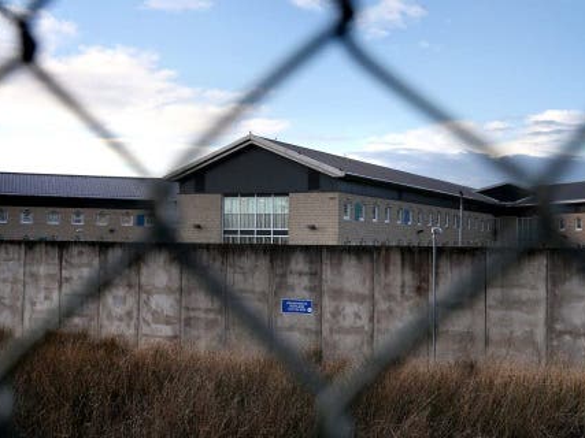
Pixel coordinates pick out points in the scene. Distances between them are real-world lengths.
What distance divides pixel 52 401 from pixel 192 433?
92cm

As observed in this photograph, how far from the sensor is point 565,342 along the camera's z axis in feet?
34.6

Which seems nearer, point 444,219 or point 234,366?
point 444,219

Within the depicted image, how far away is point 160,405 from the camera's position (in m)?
3.31

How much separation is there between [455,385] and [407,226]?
178cm

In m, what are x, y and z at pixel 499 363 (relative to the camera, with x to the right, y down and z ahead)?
(2.60, 1.82, 8.72)

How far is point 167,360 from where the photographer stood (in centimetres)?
524

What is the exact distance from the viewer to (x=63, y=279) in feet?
45.0

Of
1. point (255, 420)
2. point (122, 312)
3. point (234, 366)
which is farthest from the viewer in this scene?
point (122, 312)

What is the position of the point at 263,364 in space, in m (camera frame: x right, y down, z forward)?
(-0.19, 0.98, 4.75)

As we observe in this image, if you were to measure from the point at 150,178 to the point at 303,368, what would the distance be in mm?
339

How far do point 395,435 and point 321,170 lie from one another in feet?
6.54

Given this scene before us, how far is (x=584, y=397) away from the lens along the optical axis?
3.85m

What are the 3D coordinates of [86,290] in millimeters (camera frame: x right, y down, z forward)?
(-349, 123, 1231)

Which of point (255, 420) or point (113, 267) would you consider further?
point (255, 420)

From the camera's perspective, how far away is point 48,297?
14.0 metres

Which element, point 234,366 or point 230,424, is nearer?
point 230,424

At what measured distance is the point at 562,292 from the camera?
10492mm

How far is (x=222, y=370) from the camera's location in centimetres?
461

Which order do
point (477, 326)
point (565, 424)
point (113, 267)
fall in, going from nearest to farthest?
point (113, 267), point (565, 424), point (477, 326)

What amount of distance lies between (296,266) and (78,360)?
7557mm

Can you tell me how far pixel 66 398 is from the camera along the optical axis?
143 inches

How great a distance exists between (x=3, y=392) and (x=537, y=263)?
406 inches
